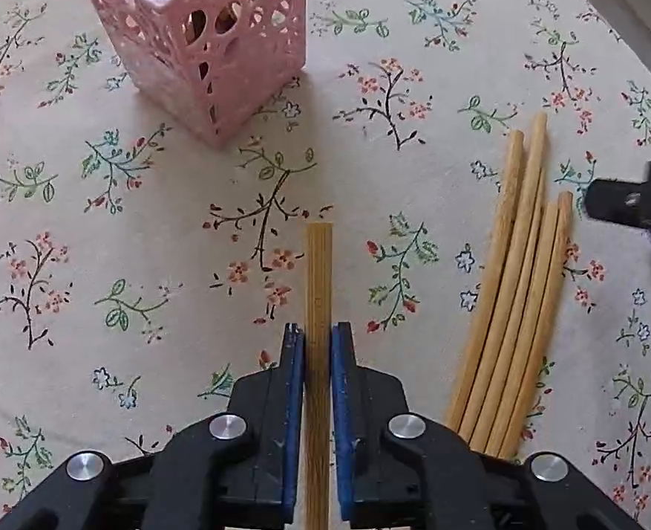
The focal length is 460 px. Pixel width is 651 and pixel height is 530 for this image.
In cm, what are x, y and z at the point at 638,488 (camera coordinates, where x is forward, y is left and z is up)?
(17.7, -16.3, -12.1)

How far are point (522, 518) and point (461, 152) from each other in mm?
186

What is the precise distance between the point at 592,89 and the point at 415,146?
0.438 ft

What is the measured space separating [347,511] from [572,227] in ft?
0.65

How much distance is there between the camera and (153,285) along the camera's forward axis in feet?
0.63

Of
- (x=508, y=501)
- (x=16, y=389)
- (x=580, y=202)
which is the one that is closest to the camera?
(x=508, y=501)

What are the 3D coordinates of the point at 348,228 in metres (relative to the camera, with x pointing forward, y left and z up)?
(0.204, -0.010, 0.016)

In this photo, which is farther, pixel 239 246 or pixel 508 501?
pixel 239 246

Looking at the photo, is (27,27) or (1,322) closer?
(1,322)

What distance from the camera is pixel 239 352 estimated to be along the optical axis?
0.618 ft

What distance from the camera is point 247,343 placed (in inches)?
7.46

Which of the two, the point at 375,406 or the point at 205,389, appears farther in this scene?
the point at 205,389

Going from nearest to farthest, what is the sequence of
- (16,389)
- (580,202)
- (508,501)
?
(508,501)
(16,389)
(580,202)

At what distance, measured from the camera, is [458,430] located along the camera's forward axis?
183mm

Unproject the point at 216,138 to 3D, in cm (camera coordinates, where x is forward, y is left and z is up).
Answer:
(20.6, 5.1, 5.9)

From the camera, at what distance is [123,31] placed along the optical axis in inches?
6.20

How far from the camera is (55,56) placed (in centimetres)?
22.2

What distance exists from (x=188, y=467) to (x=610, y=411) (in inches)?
8.09

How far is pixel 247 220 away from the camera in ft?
0.67

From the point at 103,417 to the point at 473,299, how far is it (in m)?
0.17

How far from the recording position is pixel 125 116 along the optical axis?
0.21m

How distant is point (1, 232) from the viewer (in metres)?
0.19

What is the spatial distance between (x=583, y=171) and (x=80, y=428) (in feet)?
0.93
